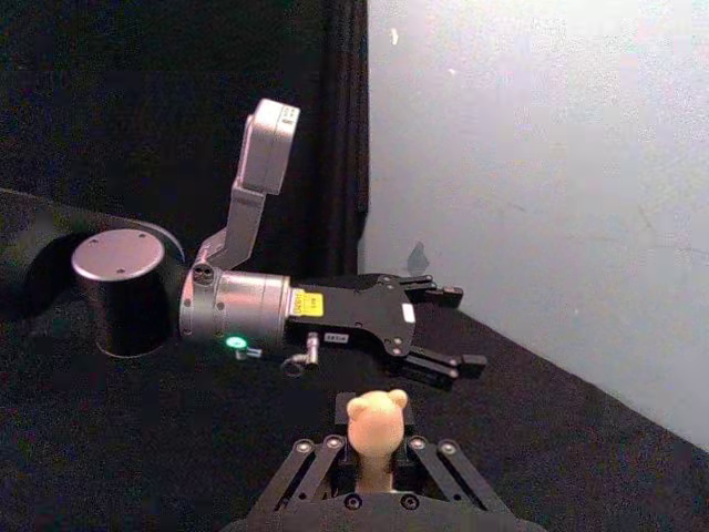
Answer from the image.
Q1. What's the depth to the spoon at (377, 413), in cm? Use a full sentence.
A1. Measured from the camera, the spoon at (377, 413) is 13.0cm away.

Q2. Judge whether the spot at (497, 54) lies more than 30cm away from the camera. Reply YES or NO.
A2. YES

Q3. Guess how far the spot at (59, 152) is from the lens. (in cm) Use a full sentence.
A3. The distance between the lens and the spot at (59, 152) is 78.8cm.

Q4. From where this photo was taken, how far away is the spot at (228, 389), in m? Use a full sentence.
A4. The camera sees the spot at (228, 389) at a depth of 0.454m.

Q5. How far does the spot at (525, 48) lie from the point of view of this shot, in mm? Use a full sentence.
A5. Relative to the camera, the spot at (525, 48) sits at a depth of 557mm.

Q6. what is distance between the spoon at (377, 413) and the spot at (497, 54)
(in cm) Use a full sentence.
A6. From the spoon at (377, 413) to the spot at (497, 54) it is 61.0cm.

